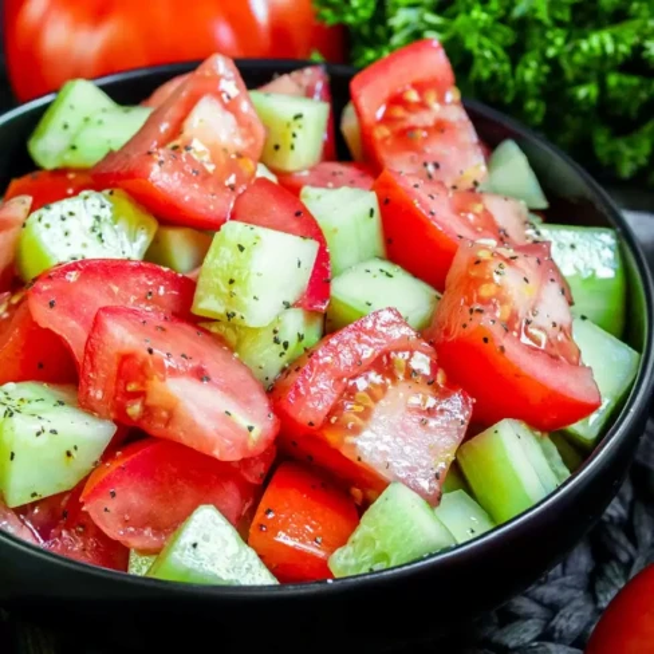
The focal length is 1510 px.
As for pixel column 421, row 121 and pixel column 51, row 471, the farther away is pixel column 421, row 121.
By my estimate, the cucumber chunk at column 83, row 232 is 0.364 metres from the camera.
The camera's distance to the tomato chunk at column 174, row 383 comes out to 0.325 metres.
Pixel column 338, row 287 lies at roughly 0.361 metres from the camera.
